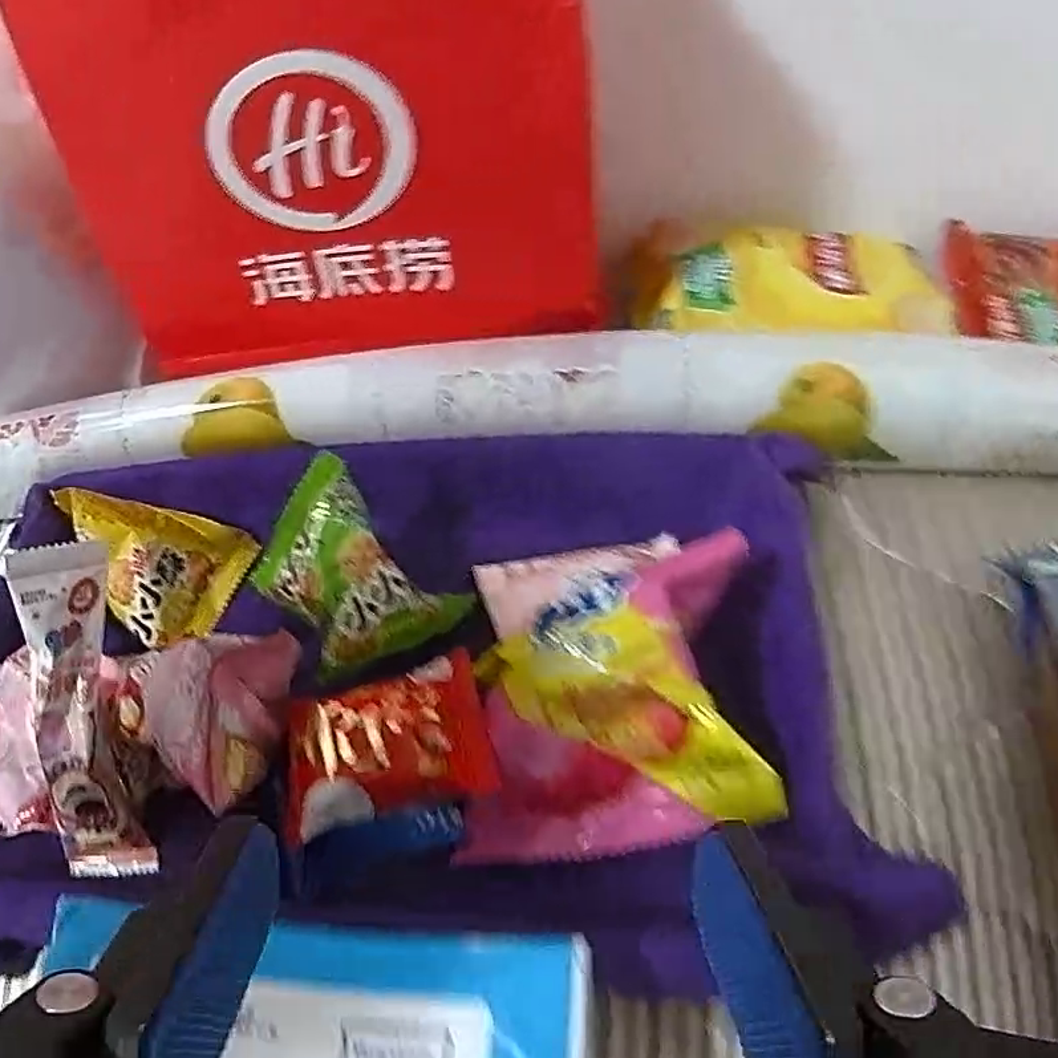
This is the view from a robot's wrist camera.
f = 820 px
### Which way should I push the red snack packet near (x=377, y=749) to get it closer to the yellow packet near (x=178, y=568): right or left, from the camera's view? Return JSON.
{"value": "left"}

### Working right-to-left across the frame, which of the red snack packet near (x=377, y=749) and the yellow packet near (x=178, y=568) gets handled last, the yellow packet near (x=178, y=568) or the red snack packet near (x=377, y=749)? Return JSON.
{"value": "the yellow packet"}

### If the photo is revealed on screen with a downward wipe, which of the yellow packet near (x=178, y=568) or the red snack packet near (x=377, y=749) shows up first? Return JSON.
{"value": "the yellow packet"}

